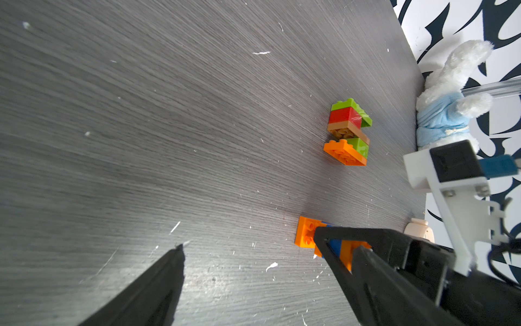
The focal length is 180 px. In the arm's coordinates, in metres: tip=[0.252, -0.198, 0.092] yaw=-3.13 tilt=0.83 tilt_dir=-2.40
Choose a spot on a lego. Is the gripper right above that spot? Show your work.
Lego: at (344, 130)
Going straight down, the gripper lands at: (208, 224)
Gap right in the picture: about 0.181 m
Gap up in the picture: about 0.091 m
Picture right, in the arm's axes = (cos(yaw), sin(yaw)) = (cos(-3.13), sin(-3.13)) = (-1.000, -0.012)
Picture up, in the arm's axes = (-sin(yaw), cos(yaw)) = (0.012, -1.000)
Move = gap right * picture right + gap up * picture up = 0.181 * (-1.000, -0.012) + 0.091 * (0.012, -1.000) = (-0.180, -0.093) m
Target = tip + move = (0.252, -0.198) + (-0.180, -0.093) = (0.072, -0.291) m
Length of the move = sqrt((-0.180)^2 + (-0.093)^2) = 0.203 m
Lined up (within 0.02 m)? 0.203 >= 0.02, so no
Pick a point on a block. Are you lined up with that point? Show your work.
Block: at (340, 150)
Going straight down, the gripper lands at: (208, 224)
Gap right in the picture: about 0.169 m
Gap up in the picture: about 0.065 m
Picture right, in the arm's axes = (cos(yaw), sin(yaw)) = (cos(-3.13), sin(-3.13)) = (-1.000, -0.012)
Picture up, in the arm's axes = (-sin(yaw), cos(yaw)) = (0.012, -1.000)
Move = gap right * picture right + gap up * picture up = 0.169 * (-1.000, -0.012) + 0.065 * (0.012, -1.000) = (-0.168, -0.067) m
Target = tip + move = (0.252, -0.198) + (-0.168, -0.067) = (0.084, -0.265) m
Length of the move = sqrt((-0.168)^2 + (-0.067)^2) = 0.181 m
Lined up (within 0.02 m)? 0.181 >= 0.02, so no
